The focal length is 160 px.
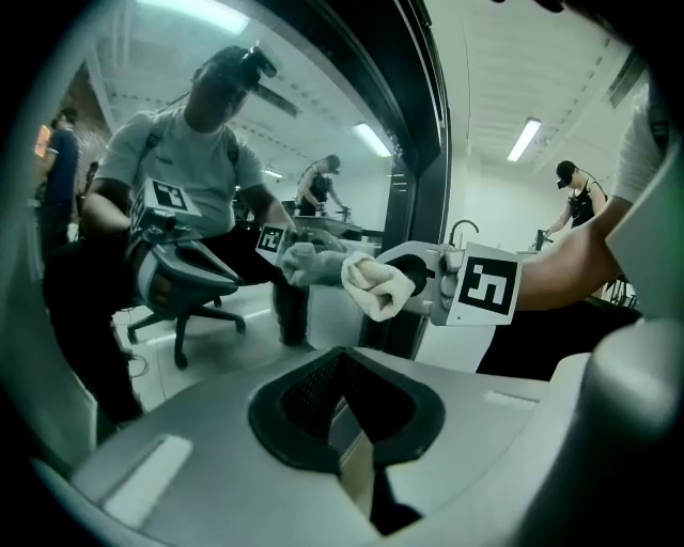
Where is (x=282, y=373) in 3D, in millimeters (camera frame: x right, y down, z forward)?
(-31, 51, 72)

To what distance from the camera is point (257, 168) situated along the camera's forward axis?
45.2 cm

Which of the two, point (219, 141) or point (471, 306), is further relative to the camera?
point (219, 141)

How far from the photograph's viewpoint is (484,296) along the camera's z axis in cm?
12.7

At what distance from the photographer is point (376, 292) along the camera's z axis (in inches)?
6.55

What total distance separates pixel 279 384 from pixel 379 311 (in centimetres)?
12.1

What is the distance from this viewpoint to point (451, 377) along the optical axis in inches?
2.38

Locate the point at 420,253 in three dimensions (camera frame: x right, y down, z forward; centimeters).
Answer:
(9.8, -2.5, 19.9)

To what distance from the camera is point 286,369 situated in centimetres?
7.7

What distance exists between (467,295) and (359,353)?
0.400ft

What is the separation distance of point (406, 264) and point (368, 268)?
0.259 ft

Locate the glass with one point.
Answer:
(213,160)

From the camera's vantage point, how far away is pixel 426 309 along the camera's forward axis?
0.18 m

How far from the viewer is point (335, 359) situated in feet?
0.32

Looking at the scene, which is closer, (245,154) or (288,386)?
(288,386)

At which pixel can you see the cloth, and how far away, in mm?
[376, 284], 167 mm

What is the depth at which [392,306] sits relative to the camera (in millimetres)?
160

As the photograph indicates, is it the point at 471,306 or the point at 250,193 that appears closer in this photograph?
the point at 471,306

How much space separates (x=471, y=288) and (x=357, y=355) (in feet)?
0.42
